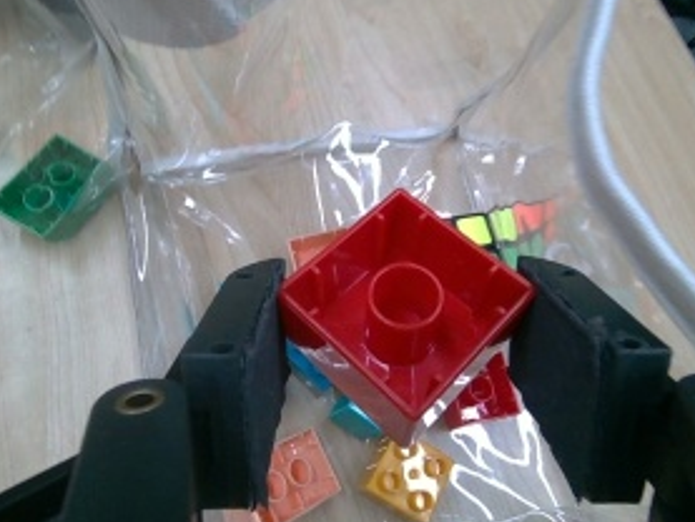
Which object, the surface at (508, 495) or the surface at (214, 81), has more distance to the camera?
The surface at (214, 81).
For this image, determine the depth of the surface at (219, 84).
Around 324mm.
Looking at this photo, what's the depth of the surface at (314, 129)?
Around 324mm.
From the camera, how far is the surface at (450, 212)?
Around 320mm.
